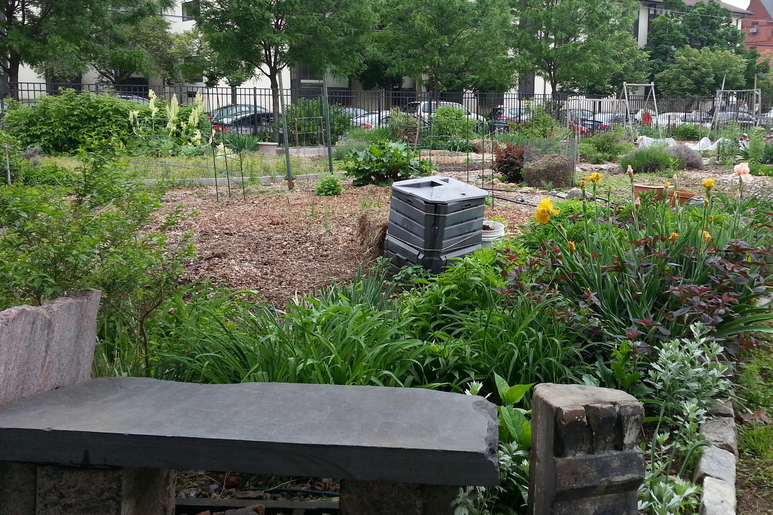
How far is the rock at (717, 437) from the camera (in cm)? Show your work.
Opposite edges: (699, 432), (736, 432)
True size ~ 16.1 cm
Size in the image = 736 - 699 = 37 px
Focal length ~ 670 px
Depth = focal length * true size / size in the image = 670 * 16.1 / 37 = 291.5 cm
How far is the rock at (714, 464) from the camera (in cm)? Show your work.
Opposite edges: (694, 471), (735, 471)
True size ~ 16.6 cm
Size in the image = 735 - 694 = 41 px
Depth = focal length * true size / size in the image = 670 * 16.6 / 41 = 271.3 cm
